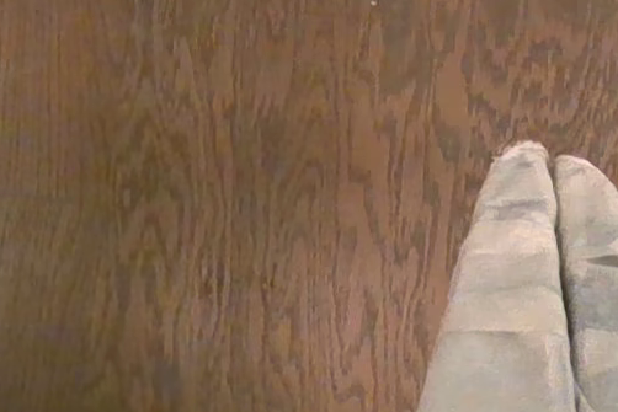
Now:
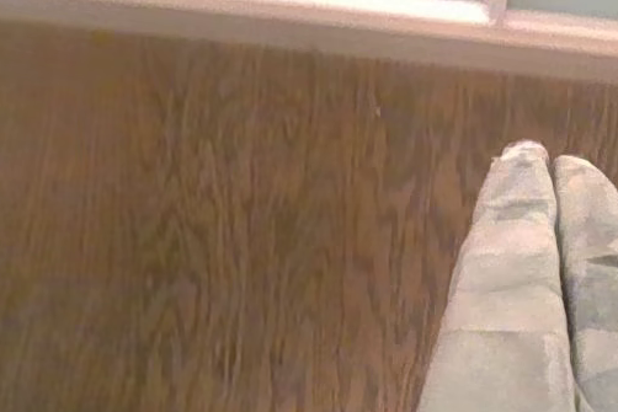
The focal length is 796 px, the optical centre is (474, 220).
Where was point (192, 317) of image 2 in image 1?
[175, 236]
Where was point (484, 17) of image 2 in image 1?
out of view
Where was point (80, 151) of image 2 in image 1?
[41, 51]
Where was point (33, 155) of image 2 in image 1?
out of view
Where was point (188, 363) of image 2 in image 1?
[174, 285]
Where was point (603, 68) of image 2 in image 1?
out of view
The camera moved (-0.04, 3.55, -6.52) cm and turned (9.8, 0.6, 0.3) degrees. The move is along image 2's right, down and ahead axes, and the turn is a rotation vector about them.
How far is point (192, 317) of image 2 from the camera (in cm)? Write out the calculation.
Match in image 1: (175, 236)
Lens distortion: small
Without the rotation = (175, 236) rotated by (-9.8, -0.6, -0.3) degrees = (160, 376)
Disparity in y = 376 - 317 = 59 px
Pixels from centre = 376 - 220 = 156 px
Depth = (focal length × move down - pixels from centre × move ahead) / disparity = (796 × 3.55 - 156 × (-6.52)) / 59 = (2825.8 - (-1017.12)) / 59 = 3842.92 / 59 = 65.1 cm
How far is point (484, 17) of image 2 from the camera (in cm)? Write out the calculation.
Match in image 1: out of view, so can't triangulate
Estimated depth ≈ 65.1 cm
